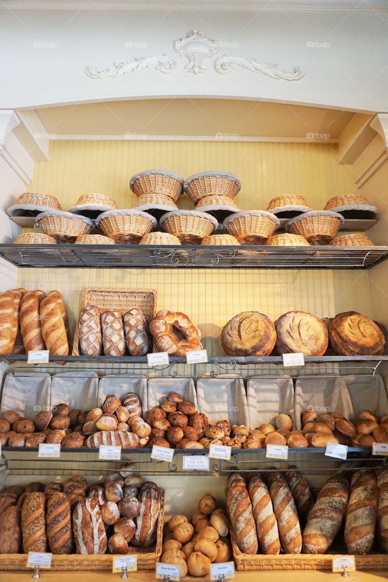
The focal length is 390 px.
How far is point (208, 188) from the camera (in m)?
2.562
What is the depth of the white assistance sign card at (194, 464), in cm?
205.3
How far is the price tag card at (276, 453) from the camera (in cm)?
206.1
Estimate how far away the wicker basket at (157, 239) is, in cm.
231.8
